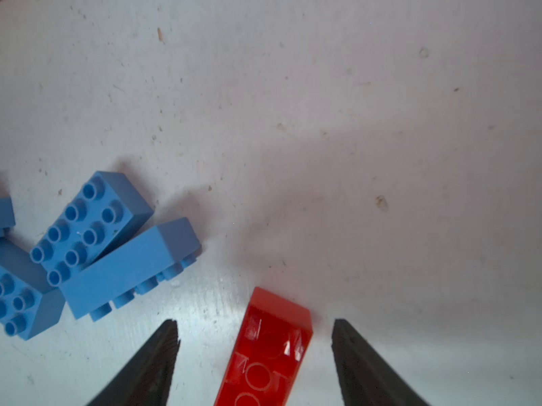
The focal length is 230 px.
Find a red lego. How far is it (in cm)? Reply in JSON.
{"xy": [270, 351], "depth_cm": 10.9}
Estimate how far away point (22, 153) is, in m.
0.154
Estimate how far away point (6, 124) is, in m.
0.155
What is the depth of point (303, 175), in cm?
12.3
